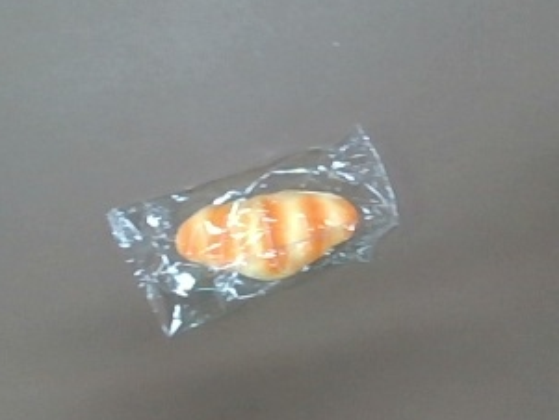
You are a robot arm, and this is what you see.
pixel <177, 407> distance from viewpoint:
544 millimeters
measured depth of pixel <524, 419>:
564 millimeters
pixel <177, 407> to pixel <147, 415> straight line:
24 millimeters
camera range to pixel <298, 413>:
550 millimeters
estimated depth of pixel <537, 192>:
544 millimeters
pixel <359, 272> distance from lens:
541 millimeters
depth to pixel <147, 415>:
543 millimeters
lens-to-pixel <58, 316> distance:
531 millimeters
